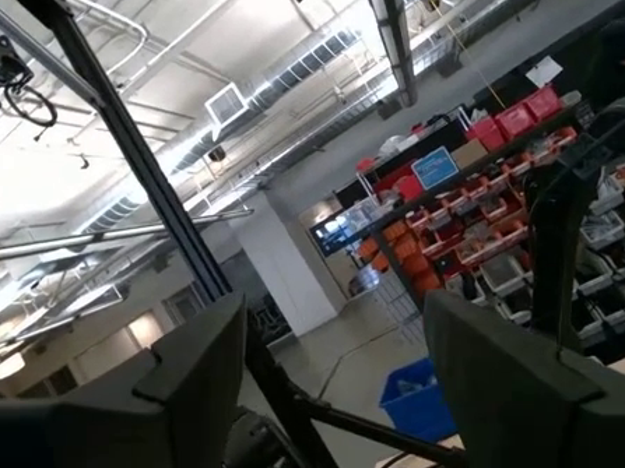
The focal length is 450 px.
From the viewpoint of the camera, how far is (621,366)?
74.9 centimetres

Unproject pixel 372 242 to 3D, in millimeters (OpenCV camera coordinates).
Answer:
(378, 54, 2898)

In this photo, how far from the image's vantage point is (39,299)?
4.721 meters

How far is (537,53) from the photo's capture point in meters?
4.705

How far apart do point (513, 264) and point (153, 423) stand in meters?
2.288

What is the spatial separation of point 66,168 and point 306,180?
2.661 m

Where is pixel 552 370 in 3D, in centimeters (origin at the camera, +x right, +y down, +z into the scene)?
(3.5, 2.0, 6.7)

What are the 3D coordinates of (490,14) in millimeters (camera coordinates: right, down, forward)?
(1809, -2243, 4656)

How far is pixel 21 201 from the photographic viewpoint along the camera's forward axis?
362.9 cm

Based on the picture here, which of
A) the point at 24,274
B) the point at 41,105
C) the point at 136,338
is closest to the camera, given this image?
the point at 41,105

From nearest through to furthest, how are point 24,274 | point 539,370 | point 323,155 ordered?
point 539,370 → point 24,274 → point 323,155

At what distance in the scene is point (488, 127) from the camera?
7.051 feet

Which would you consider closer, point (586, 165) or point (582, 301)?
point (586, 165)

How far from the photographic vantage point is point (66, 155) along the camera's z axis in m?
3.500

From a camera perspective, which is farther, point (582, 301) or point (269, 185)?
point (269, 185)

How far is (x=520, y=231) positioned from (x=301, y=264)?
3.498 m

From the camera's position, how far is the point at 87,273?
4830 mm

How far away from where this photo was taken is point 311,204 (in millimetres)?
5387

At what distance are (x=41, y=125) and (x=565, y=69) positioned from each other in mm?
4571

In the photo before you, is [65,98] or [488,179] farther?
[65,98]

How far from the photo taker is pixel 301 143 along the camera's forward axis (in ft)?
16.800

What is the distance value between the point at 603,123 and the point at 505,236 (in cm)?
182.5

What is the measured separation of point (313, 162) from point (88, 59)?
15.486 feet
